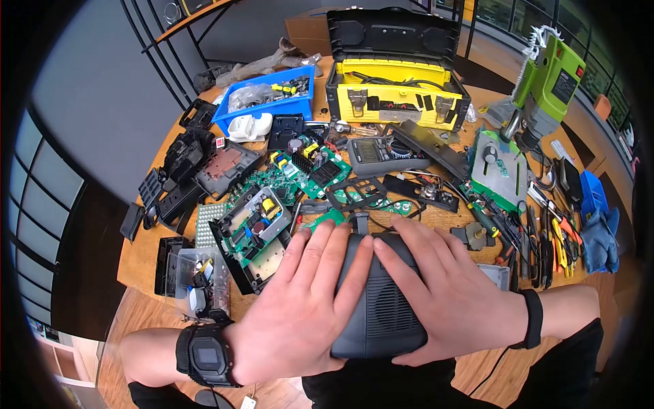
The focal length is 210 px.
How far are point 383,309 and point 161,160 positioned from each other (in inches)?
34.16

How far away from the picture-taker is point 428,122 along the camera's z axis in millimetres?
464

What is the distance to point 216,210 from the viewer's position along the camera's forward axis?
0.448 m

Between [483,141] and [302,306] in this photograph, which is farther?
[483,141]

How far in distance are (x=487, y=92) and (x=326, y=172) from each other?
2.387 ft

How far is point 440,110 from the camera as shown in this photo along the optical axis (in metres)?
0.414

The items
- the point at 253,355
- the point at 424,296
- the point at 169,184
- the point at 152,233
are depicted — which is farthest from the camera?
the point at 152,233

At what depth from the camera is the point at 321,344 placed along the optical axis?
14.9 centimetres

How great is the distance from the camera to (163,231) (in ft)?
1.530

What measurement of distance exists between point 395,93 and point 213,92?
1.157 m

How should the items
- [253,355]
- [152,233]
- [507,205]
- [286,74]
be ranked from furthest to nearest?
[286,74]
[152,233]
[507,205]
[253,355]

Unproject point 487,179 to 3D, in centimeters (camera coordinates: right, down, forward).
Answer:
(35.7, -6.8, 37.0)

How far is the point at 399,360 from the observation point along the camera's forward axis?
0.178 m

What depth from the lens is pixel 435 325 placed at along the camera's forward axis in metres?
0.150

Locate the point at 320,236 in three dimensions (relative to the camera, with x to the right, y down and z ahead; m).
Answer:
(-0.008, 0.024, 0.188)

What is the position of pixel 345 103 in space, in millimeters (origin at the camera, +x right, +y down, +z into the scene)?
(39, -256, 459)

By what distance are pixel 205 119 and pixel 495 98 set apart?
3.484 feet

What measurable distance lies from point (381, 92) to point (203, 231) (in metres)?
0.523

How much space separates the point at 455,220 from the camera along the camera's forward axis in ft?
1.241

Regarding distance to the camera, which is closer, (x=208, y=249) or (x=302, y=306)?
(x=302, y=306)

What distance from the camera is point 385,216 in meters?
0.402

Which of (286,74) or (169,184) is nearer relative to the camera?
(169,184)

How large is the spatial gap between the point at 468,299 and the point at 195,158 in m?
0.548
